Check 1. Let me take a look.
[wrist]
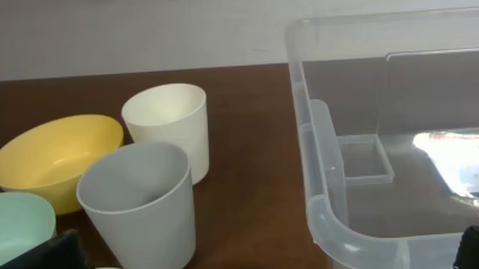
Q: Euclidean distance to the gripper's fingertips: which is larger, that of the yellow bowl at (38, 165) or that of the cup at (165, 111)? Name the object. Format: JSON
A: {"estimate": "yellow bowl"}
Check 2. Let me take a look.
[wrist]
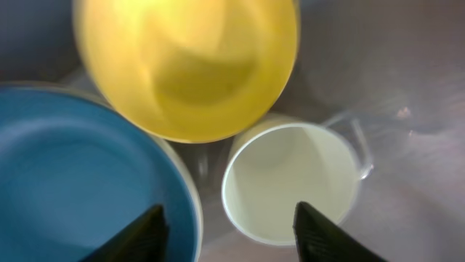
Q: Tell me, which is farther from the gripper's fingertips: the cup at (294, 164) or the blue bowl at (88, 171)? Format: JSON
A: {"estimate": "blue bowl"}
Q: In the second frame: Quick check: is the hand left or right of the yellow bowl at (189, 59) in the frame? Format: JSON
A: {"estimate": "right"}
